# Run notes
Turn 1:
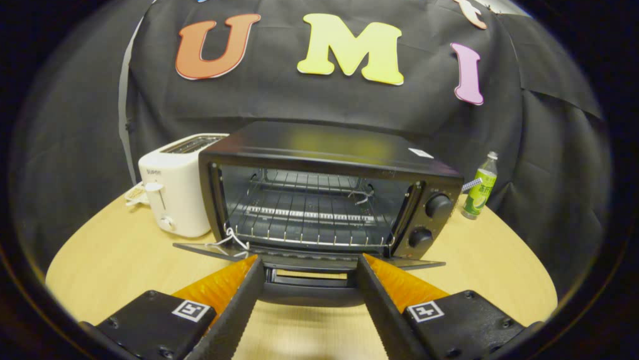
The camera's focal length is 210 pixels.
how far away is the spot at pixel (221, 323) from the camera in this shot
About 2.4 inches.

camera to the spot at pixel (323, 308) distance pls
About 8.6 inches.

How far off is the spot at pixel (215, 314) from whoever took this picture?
About 2.5 inches.

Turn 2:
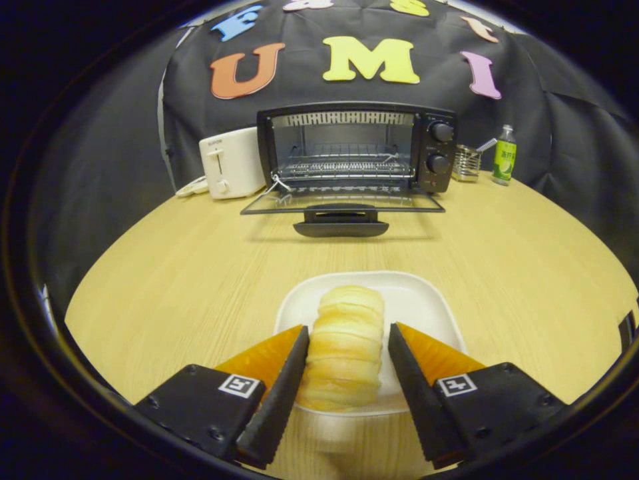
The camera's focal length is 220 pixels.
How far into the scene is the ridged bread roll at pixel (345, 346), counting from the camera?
About 4.3 inches.

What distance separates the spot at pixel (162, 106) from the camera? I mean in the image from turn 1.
About 21.0 inches.

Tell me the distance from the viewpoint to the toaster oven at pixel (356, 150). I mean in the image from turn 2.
About 19.9 inches.

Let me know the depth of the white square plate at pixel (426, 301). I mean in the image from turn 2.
About 6.4 inches.

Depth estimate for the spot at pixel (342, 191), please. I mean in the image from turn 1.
About 17.2 inches.

